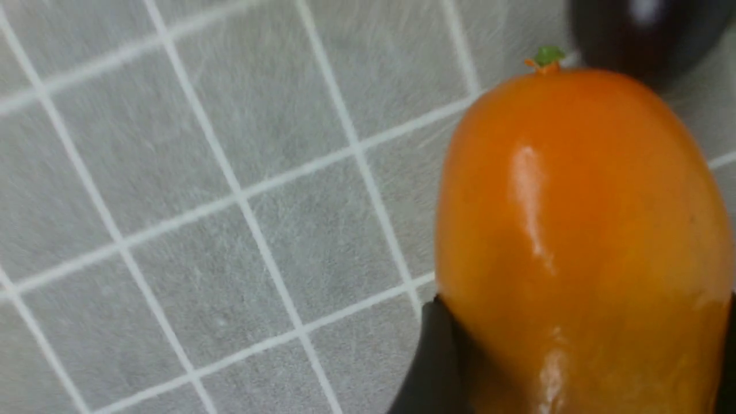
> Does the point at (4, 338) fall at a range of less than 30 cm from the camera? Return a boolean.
True
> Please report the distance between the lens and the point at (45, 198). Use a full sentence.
Along the camera's viewing axis, the point at (45, 198) is 16.9 cm out.
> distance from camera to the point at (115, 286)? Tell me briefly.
The depth at the point at (115, 286) is 17.7 cm.
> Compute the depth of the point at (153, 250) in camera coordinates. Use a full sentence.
The range from the camera to the point at (153, 250) is 17.6 cm.
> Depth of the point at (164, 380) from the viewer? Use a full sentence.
From the lens, the point at (164, 380) is about 18.6 cm away.
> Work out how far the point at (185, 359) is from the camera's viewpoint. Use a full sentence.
The range from the camera to the point at (185, 359) is 18.5 cm.
